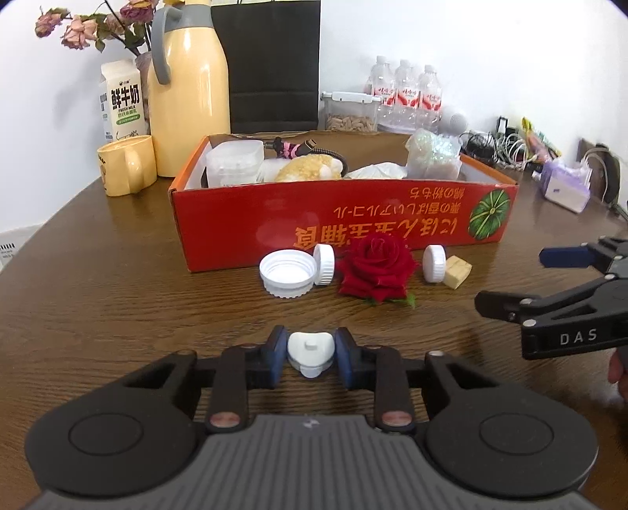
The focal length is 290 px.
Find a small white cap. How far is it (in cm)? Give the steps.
Location: (435, 259)
Opposite edges: (434, 244), (434, 282)
Span in the image = 282 - 244 = 38 px
Actual span: about 2.9 cm
Depth = focal length * actual span / span in the image = 290 * 2.9 / 38 = 22.1 cm
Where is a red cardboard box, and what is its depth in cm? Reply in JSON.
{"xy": [227, 227], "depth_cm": 20.5}
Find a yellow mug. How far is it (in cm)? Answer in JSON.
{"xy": [127, 162], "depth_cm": 32.4}
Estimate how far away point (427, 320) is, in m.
0.189
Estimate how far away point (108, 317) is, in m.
0.177
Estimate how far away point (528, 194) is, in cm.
46.0
